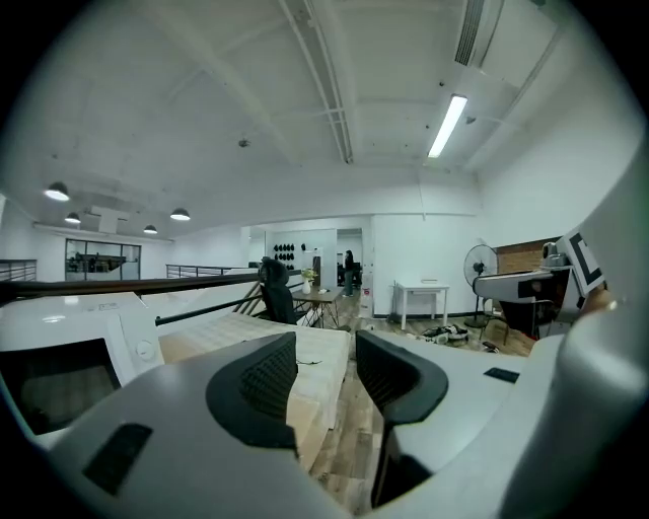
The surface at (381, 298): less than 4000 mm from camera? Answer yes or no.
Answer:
yes
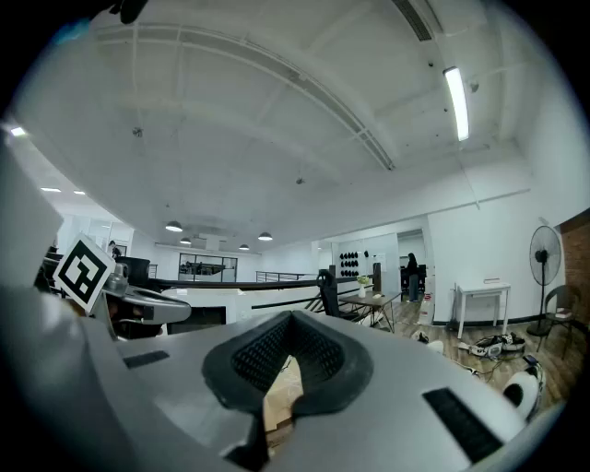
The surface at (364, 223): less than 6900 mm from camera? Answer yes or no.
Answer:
yes
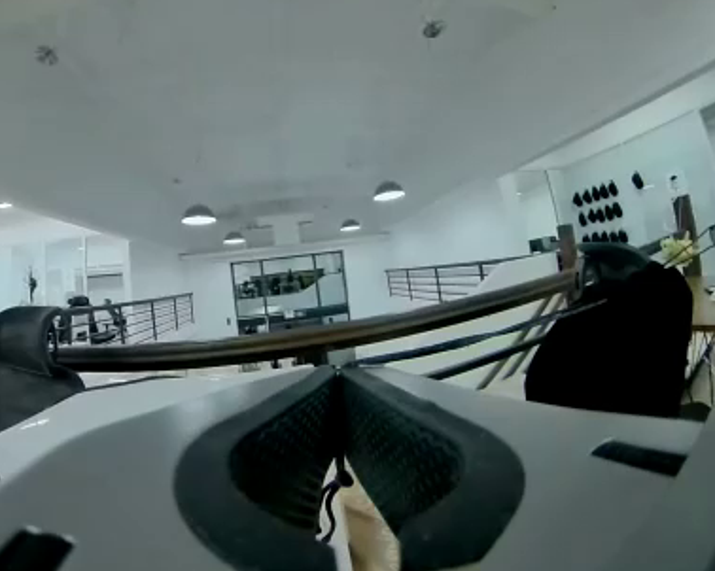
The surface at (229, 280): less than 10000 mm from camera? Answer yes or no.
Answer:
yes
